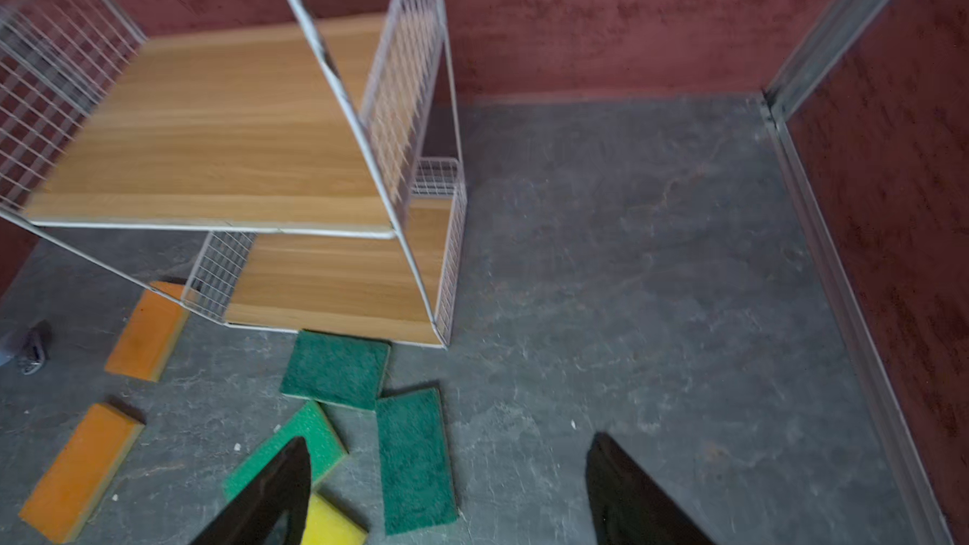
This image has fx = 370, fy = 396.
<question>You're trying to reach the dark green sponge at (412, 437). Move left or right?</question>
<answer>Hmm, left.</answer>
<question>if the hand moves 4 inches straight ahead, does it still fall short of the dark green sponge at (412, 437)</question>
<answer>yep</answer>
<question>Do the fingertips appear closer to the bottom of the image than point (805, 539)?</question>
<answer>Nope.</answer>
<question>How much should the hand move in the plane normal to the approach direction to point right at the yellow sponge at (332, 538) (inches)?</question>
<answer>The alignment correction needed for the yellow sponge at (332, 538) in the gripper's frame is 4.1 inches to the left and 11.8 inches down.</answer>
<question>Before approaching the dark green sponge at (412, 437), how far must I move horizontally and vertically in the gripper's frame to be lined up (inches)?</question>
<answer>Shift 1.1 inches to the left and 9.6 inches down.</answer>
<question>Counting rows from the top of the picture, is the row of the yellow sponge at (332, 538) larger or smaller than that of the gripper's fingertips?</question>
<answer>The row number is larger for the yellow sponge at (332, 538).</answer>
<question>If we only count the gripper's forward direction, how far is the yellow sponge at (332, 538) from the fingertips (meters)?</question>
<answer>Approximately 0.135 meters.</answer>
